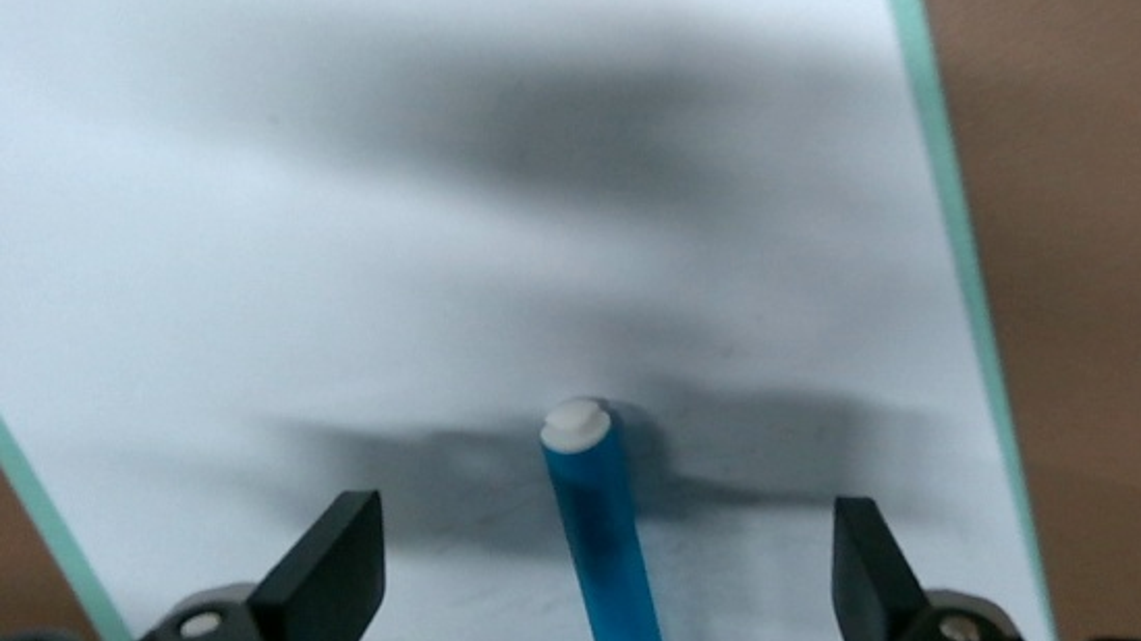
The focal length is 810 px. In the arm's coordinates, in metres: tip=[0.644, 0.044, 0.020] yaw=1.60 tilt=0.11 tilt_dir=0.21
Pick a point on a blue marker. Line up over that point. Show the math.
Blue marker: pixel (608, 559)
Spot straight below the gripper: (617, 499)
Offset right in the picture ~ -0.002 m
Offset up in the picture ~ -0.014 m
Picture right, in the arm's axes = (cos(yaw), sin(yaw)) = (cos(1.60), sin(1.60)) = (-0.029, 1.000)
Picture up, in the arm's axes = (-sin(yaw), cos(yaw)) = (-1.000, -0.029)
Move = offset right * picture right + offset up * picture up = -0.002 * (-0.029, 1.000) + (-0.014) * (-1.000, -0.029) = (0.014, -0.002) m
Target = tip + move = (0.644, 0.044) + (0.014, -0.002) = (0.658, 0.042) m
Length of the move = sqrt(0.014**2 + (-0.002)**2) = 0.014 m
Lined up already (within 0.02 m)? 0.014 < 0.02, so yes
